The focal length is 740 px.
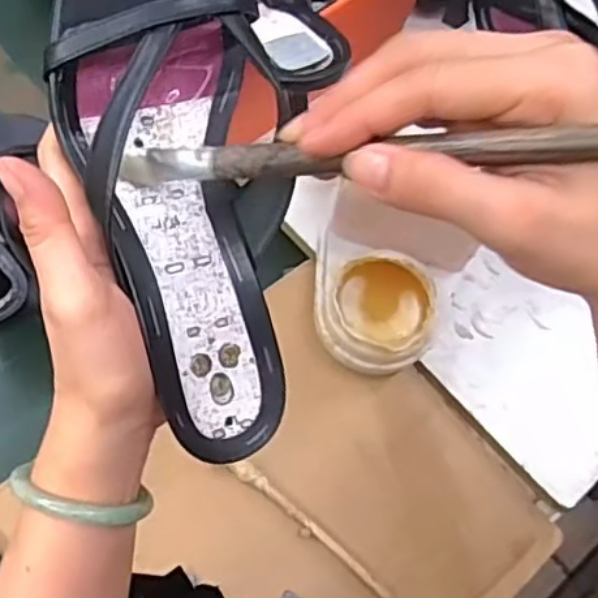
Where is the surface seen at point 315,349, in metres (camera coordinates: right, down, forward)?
(0.010, 0.035, 0.526)

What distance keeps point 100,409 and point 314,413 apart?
0.247 m

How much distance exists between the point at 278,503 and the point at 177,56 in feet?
0.941

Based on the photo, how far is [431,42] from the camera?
0.242m

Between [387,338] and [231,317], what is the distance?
206 millimetres

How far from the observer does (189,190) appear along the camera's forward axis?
317mm

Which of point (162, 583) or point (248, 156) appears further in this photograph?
point (162, 583)

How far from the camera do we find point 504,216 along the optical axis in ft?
0.754

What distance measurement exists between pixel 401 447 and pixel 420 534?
0.183ft

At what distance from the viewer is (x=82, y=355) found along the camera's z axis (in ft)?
0.888

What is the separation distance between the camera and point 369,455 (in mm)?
510

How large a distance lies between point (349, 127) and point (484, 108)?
1.63 inches

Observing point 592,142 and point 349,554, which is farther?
point 349,554

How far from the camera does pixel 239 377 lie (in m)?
0.316

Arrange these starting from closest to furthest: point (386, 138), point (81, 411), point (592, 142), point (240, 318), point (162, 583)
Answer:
point (592, 142)
point (386, 138)
point (81, 411)
point (240, 318)
point (162, 583)

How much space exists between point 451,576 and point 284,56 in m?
0.338

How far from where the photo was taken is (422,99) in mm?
235

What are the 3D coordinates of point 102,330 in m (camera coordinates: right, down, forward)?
(-0.073, 0.011, 0.269)

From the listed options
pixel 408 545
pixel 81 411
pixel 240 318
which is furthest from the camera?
pixel 408 545

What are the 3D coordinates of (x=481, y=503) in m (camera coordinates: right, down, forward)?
(0.118, 0.134, 0.512)

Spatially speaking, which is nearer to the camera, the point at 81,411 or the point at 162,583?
the point at 81,411

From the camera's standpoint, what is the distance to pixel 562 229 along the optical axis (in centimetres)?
23.1

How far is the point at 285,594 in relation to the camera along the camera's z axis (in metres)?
0.468
